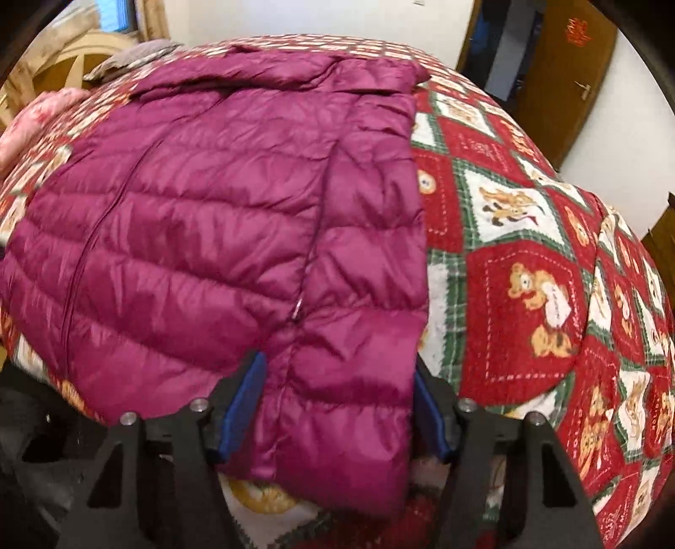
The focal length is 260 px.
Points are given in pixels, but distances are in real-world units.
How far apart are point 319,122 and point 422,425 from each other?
20.8 cm

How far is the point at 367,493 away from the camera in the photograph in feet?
0.223

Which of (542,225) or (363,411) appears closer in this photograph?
(363,411)

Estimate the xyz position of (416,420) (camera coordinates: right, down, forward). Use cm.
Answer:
(3.0, 4.5, 7.9)

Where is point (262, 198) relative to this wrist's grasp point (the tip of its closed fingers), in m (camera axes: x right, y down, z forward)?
(-0.038, -0.086, 0.003)

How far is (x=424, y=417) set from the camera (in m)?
0.073

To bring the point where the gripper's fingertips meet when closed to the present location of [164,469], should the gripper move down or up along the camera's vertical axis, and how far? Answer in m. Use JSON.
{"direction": "down", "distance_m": 0.023}

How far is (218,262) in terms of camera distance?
0.118 m

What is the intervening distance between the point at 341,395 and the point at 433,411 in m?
0.031

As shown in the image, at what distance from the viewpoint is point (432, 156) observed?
0.166m

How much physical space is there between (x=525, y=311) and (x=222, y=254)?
0.143 m

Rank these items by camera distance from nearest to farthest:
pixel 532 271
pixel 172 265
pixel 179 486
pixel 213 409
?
pixel 179 486
pixel 213 409
pixel 532 271
pixel 172 265

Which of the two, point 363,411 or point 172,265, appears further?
point 172,265

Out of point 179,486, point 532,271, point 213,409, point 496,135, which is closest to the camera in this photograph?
point 179,486

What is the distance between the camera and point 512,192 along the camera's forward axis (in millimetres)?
146

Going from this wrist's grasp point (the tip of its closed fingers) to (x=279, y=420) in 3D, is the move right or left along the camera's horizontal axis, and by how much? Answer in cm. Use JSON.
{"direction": "left", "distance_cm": 2.0}

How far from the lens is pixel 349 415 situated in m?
0.081

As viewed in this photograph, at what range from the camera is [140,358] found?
0.334ft

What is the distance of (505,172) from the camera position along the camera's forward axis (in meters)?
0.170

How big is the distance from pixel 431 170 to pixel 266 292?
13.5 centimetres

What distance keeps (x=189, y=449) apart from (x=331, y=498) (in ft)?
0.177

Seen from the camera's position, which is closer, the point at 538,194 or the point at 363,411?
the point at 363,411

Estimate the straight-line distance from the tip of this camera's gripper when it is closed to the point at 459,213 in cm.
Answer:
11.3

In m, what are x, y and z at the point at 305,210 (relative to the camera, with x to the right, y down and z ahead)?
(-0.013, -0.041, 0.132)

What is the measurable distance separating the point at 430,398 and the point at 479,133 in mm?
279

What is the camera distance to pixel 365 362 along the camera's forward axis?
85 millimetres

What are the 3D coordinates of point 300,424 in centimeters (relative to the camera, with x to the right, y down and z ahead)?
(-1.0, 4.8, 8.4)
